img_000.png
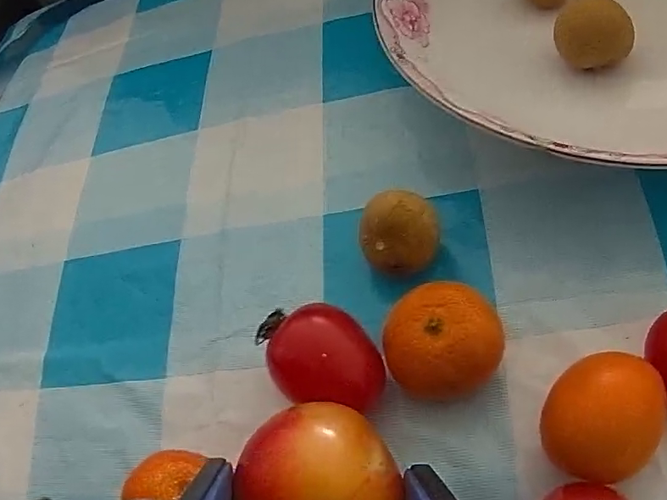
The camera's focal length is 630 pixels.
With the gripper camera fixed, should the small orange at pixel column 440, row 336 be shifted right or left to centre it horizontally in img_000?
Left
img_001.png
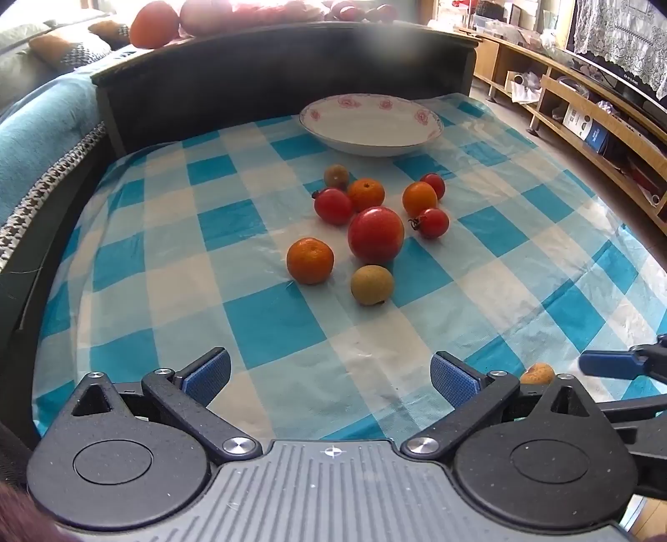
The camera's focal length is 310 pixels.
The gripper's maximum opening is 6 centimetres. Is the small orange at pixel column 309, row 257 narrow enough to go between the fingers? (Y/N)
Y
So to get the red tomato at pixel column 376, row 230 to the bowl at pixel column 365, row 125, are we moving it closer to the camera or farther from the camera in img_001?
Farther
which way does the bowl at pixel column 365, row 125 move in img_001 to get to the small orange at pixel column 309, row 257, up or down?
Down
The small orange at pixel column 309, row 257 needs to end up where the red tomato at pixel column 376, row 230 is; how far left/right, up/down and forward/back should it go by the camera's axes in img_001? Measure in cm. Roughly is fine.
Right 5 centimetres, up 2 centimetres and forward 0 centimetres
